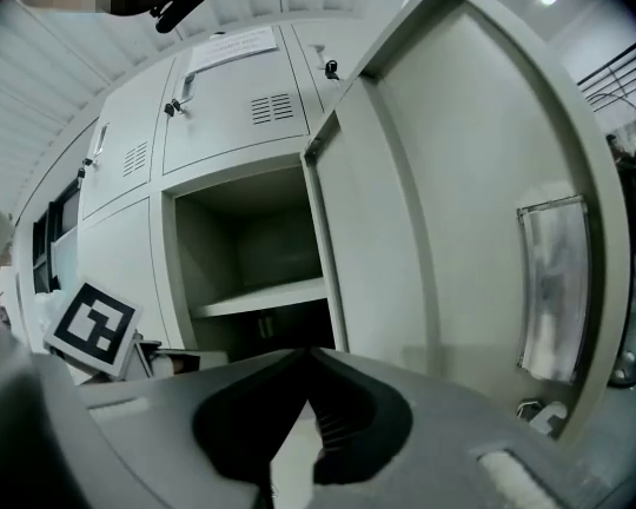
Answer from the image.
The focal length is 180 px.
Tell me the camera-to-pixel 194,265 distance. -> about 13.1 inches
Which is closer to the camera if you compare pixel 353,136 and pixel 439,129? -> pixel 439,129
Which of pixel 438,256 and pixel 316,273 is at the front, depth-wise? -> pixel 438,256
